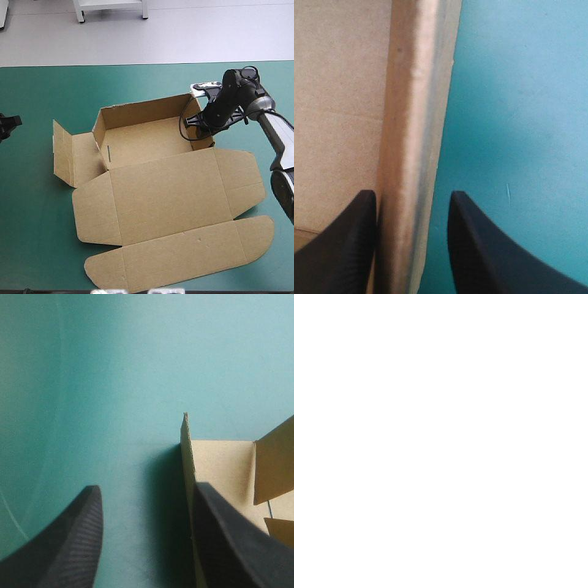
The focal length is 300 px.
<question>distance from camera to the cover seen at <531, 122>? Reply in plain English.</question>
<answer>Roughly 0.160 m.</answer>
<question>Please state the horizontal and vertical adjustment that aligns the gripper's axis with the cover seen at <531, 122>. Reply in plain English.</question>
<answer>About 0.063 m right and 0.022 m up.</answer>
